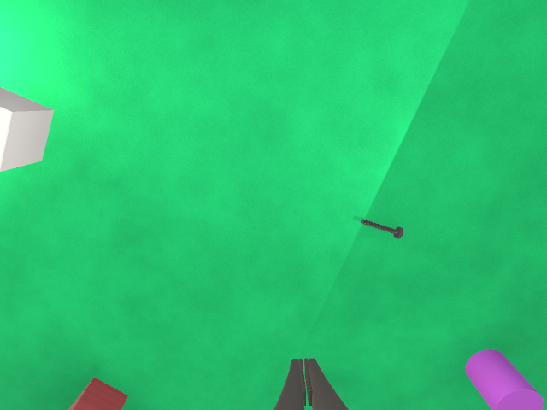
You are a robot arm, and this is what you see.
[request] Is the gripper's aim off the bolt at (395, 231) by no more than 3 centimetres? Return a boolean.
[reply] False
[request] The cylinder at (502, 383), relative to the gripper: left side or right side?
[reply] To line up with the cylinder at (502, 383), the gripper must shift right.
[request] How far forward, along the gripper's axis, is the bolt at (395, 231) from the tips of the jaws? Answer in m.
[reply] The forward offset of the bolt at (395, 231) from the gripper's fingertips along the tool axis is 0.064 metres.
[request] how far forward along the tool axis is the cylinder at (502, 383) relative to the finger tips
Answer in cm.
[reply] Along the tool axis, the cylinder at (502, 383) sits beyond the tool tip by 4.4 centimetres.
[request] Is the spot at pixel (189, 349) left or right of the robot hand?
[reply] Aligning the TCP with the spot at pixel (189, 349) requires a shift to the left.
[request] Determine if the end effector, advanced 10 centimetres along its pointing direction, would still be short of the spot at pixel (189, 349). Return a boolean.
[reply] False
